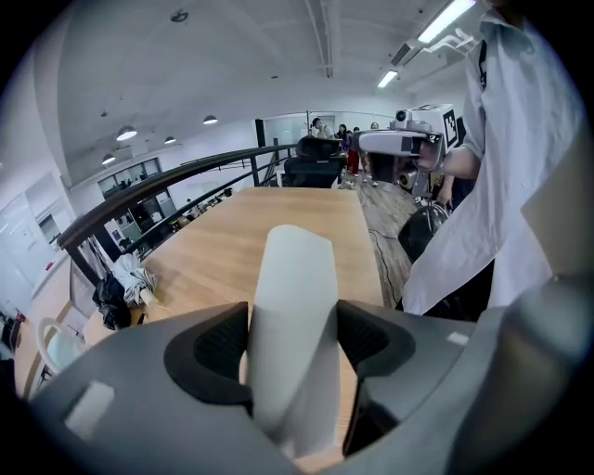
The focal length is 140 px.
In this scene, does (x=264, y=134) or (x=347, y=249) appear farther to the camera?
(x=264, y=134)

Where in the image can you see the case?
[293, 305]

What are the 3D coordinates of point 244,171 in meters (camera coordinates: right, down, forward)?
(-2.328, -2.977, 6.168)

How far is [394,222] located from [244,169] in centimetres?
646.4

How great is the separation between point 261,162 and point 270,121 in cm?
253.1

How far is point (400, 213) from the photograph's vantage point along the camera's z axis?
6.684 feet

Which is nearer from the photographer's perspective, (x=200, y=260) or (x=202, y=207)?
(x=200, y=260)

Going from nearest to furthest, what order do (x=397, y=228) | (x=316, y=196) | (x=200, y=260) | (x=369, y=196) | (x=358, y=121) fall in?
(x=200, y=260), (x=316, y=196), (x=397, y=228), (x=369, y=196), (x=358, y=121)

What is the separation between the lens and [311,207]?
652mm

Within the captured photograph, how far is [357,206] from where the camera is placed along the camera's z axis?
2.089 feet

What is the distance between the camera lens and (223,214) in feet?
2.153

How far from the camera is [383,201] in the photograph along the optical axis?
244.7 cm

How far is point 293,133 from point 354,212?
6.921m

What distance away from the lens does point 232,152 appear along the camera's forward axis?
3.573 ft

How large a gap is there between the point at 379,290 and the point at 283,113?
682.6 cm

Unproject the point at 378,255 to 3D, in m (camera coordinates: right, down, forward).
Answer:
(0.926, 0.246, 1.370)

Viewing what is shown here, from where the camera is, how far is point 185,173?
2.209 feet

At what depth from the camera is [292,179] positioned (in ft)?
3.410
